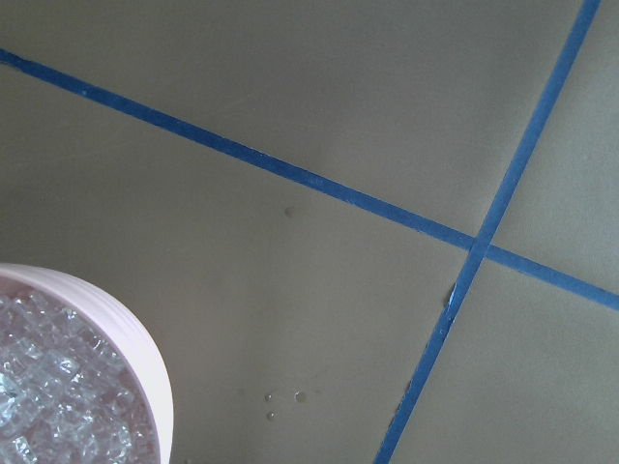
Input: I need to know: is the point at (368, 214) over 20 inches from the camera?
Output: no
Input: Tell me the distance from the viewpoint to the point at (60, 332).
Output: 10.8 inches
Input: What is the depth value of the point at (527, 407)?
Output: 12.4 inches
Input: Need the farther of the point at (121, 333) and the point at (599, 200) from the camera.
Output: the point at (599, 200)
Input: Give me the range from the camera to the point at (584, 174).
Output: 11.7 inches
